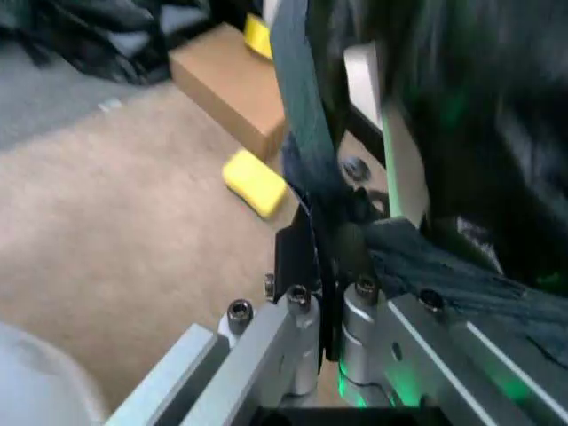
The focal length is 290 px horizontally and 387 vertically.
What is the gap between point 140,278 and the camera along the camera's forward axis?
43.3cm

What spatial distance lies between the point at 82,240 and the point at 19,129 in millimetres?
259

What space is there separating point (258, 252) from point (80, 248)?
279 mm

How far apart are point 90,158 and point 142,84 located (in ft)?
0.625

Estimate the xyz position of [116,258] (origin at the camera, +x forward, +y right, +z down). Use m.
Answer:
(0.443, -0.254, 0.053)

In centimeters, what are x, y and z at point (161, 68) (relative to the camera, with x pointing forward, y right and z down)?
(65.8, -27.5, -24.9)

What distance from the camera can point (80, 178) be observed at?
508 millimetres

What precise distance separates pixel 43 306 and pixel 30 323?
20 millimetres

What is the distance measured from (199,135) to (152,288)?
0.270m

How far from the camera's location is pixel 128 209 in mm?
489

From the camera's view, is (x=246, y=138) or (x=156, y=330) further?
(x=246, y=138)

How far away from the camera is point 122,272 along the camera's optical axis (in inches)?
17.06

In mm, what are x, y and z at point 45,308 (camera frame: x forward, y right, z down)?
(394, -326, 100)

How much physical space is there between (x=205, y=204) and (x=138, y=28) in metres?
0.368

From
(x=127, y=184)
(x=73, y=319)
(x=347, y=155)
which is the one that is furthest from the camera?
(x=347, y=155)

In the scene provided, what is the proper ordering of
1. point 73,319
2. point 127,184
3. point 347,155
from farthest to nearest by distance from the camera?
point 347,155
point 127,184
point 73,319

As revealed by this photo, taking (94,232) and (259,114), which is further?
(259,114)

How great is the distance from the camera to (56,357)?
14.12 inches

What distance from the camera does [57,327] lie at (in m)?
0.383

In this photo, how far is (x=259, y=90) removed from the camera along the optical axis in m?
0.597

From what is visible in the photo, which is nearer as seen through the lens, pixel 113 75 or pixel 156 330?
pixel 156 330

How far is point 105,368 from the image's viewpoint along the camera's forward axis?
1.201 feet

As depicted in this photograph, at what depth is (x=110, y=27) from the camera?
2.079 ft
